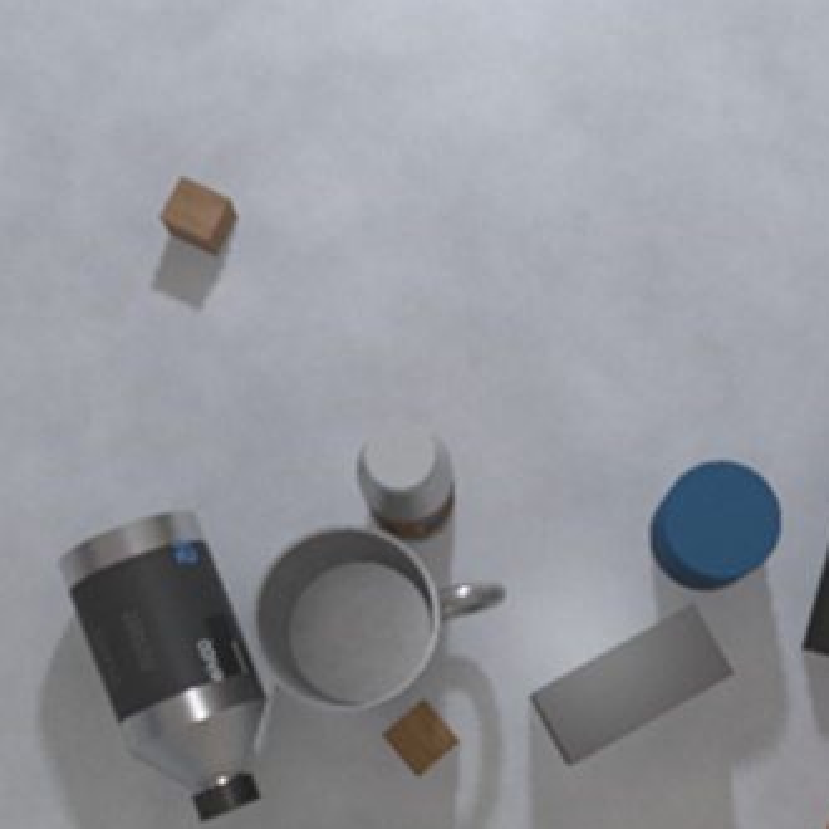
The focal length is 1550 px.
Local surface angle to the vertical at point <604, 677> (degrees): 90 degrees
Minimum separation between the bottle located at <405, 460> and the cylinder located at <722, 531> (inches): 3.9 inches
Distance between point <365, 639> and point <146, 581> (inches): 4.6 inches
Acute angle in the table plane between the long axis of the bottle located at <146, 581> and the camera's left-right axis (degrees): 68 degrees
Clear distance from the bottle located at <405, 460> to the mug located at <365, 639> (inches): 0.3 inches
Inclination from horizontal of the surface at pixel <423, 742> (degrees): 0 degrees
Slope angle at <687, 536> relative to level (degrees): 0 degrees
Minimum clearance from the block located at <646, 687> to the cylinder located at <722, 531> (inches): 0.5 inches
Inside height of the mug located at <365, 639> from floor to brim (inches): 3.5 inches
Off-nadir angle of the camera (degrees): 13 degrees
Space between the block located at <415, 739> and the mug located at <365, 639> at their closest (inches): 0.3 inches
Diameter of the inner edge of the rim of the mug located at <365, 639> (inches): 3.1 inches
